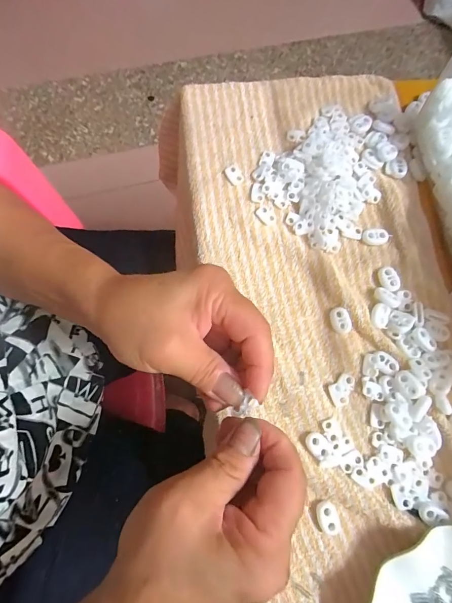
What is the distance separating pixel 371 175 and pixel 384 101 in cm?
8.6

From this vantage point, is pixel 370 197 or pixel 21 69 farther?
pixel 21 69

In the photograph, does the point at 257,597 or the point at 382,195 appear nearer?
the point at 257,597

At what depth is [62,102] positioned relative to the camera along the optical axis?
0.89 m

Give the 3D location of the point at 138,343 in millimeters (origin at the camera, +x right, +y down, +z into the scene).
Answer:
(-45, 22, 173)

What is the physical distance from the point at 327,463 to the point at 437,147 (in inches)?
11.23

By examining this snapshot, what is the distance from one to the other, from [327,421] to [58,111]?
100.6cm

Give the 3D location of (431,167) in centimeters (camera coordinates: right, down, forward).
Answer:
(18.8, -12.3, 30.9)

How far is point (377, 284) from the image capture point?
0.975ft

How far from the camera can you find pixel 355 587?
0.24 m

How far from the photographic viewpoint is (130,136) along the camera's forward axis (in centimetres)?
88.8

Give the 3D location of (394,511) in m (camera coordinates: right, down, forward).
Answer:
(0.125, 0.155, 0.250)

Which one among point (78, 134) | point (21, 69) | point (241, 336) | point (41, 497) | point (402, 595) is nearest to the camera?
point (241, 336)

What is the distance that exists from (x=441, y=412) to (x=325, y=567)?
145 mm

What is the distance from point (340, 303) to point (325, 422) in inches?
3.87

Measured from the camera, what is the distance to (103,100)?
0.91m

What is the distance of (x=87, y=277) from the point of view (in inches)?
7.97

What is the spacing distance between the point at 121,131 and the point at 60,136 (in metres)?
0.15

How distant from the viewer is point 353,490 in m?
0.25

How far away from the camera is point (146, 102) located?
918 millimetres

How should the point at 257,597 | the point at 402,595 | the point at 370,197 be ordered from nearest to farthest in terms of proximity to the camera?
the point at 257,597 → the point at 402,595 → the point at 370,197

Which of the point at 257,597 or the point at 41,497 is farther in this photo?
the point at 41,497

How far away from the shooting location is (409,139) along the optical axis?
33.7cm
